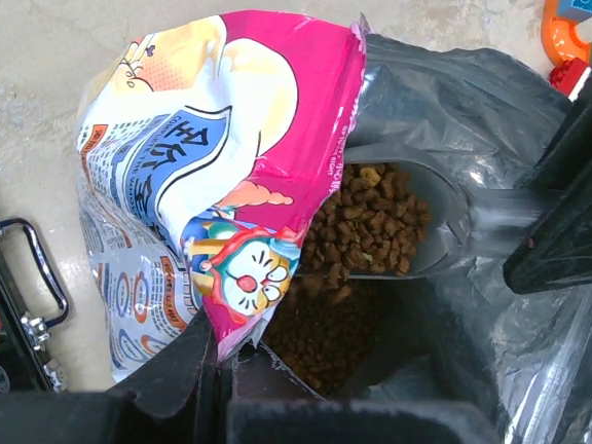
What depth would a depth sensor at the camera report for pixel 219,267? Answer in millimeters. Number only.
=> 111
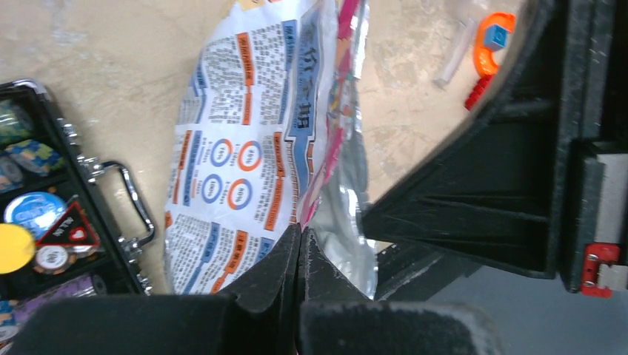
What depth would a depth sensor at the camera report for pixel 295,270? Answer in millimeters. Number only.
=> 95
